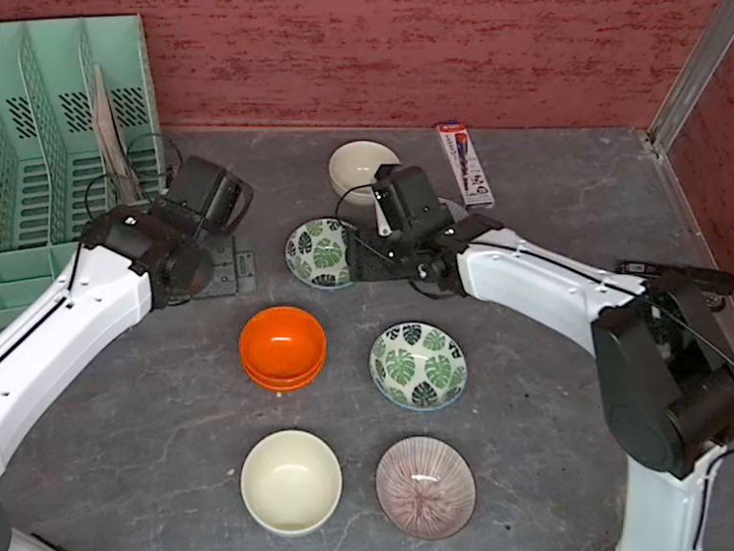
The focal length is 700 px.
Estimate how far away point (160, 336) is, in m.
0.979
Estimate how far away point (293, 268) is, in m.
0.997
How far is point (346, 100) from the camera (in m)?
1.230
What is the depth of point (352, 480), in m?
0.859
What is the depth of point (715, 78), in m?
1.132
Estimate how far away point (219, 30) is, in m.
1.106
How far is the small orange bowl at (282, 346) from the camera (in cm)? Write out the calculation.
Opposite edges: (239, 346), (324, 346)
Actual size ≈ 11.2 cm
Apparent size = 324 - 239 = 85 px
Depth = focal length · actual size / apparent size = 700 · 11.2 / 85 = 92.2 cm
